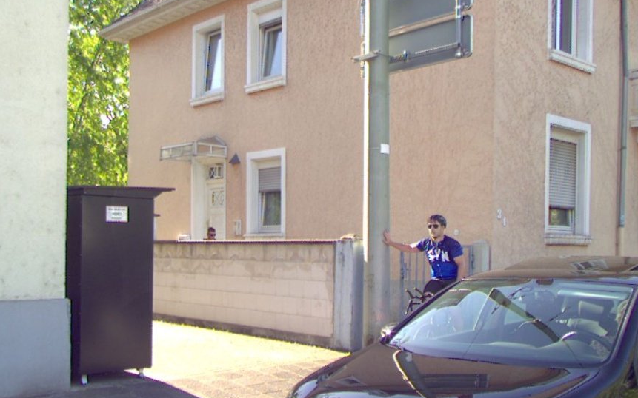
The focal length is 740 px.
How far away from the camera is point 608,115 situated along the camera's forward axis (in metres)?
15.4

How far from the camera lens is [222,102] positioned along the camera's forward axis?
17640 millimetres

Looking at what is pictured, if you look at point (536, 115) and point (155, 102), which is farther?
point (155, 102)

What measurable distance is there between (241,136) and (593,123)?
7.44 meters

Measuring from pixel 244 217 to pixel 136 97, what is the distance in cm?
589

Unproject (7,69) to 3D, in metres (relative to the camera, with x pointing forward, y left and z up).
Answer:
(6.69, 2.90, 1.16)

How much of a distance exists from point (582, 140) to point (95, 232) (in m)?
10.7

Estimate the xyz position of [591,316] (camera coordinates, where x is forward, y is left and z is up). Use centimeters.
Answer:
(598, -213, -90)

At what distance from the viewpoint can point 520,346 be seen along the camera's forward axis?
17.9 ft

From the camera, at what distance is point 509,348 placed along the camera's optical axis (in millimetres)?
5578

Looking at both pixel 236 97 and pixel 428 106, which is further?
pixel 236 97

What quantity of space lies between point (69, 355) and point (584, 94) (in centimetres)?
1127

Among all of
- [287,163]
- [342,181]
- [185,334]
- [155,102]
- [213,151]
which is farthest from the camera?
[155,102]

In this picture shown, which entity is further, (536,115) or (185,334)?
(536,115)

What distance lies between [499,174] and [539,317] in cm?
742

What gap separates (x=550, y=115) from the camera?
13.8 m

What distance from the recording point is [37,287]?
678 centimetres

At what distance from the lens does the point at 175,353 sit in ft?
29.7

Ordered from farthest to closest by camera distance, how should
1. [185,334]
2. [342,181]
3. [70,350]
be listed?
[342,181] > [185,334] > [70,350]

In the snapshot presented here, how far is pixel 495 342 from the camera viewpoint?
180 inches

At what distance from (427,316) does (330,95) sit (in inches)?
421

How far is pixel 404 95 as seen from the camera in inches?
547

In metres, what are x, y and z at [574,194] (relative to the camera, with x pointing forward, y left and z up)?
(14.70, -4.86, 0.06)
